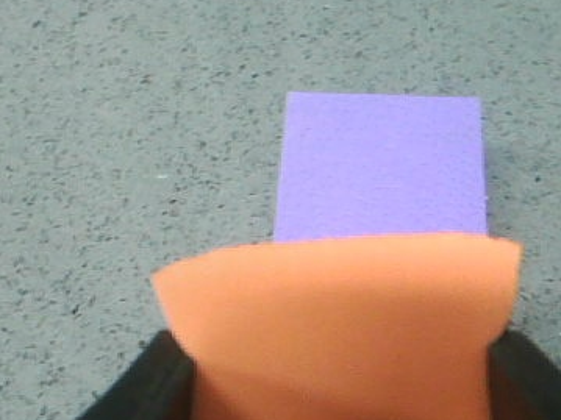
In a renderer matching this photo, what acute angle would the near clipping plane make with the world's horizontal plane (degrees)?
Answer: 30°
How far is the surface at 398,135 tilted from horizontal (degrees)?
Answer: 1°
